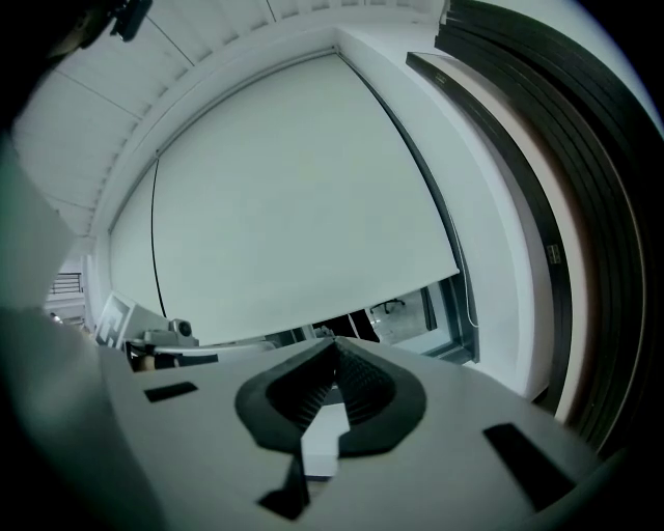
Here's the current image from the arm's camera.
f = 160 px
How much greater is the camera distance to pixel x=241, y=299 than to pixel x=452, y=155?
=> 0.196m
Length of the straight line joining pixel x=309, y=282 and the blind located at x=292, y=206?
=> 0.323m
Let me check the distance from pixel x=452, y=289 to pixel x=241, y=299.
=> 1.036m
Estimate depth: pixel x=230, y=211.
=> 0.628m
